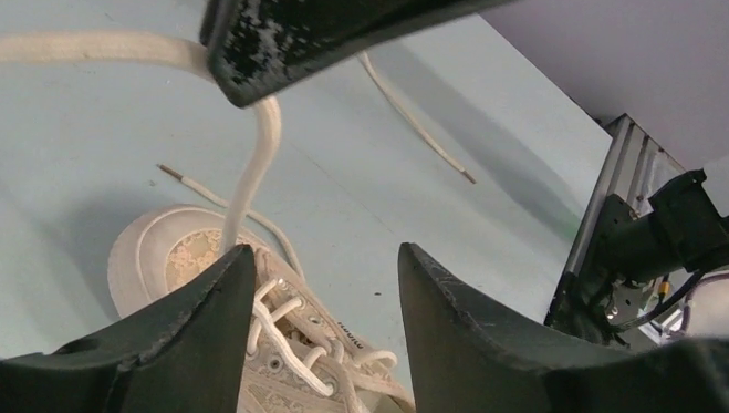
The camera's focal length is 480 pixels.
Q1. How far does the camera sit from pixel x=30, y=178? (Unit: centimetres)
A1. 29.3 cm or so.

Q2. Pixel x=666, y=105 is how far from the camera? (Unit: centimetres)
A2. That's 72.6 cm.

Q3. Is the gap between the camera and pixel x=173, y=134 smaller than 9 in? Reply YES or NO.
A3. NO

